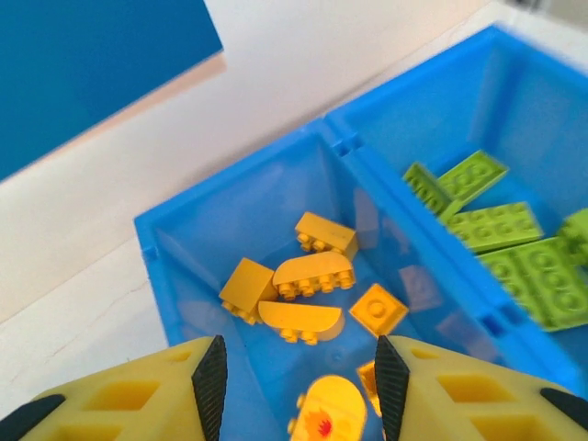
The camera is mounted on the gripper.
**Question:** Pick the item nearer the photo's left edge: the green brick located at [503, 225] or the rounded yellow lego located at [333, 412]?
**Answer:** the rounded yellow lego

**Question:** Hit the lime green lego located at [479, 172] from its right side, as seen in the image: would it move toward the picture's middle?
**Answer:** yes

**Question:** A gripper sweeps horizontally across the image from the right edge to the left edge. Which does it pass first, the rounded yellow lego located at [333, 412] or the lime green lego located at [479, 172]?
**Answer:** the lime green lego

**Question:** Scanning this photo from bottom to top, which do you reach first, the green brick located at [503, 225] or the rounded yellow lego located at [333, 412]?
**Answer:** the rounded yellow lego

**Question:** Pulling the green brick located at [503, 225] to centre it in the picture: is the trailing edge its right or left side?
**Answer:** right

